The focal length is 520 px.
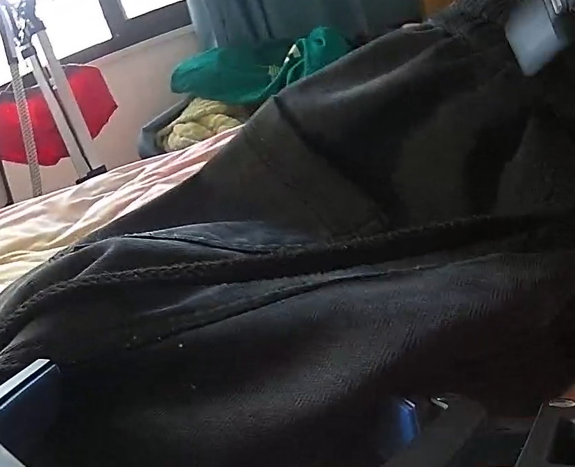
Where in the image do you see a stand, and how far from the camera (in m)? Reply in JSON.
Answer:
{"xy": [54, 109], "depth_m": 1.332}

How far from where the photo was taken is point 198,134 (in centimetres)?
163.3

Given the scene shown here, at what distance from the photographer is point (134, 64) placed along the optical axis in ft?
6.143

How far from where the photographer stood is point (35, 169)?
1285mm

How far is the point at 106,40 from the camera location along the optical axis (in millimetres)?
1864

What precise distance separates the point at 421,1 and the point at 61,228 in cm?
171.7

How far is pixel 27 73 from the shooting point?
131.9cm

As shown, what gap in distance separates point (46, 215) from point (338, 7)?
1.543m

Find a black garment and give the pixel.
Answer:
(338, 262)

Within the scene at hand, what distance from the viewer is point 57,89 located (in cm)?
125.0

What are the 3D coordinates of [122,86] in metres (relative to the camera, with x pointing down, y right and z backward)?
(-0.569, -0.615, -1.870)

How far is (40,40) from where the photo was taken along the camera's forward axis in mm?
1215

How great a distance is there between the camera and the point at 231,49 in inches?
68.84

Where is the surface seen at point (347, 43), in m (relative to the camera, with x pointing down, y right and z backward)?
(-0.588, 0.202, -1.555)
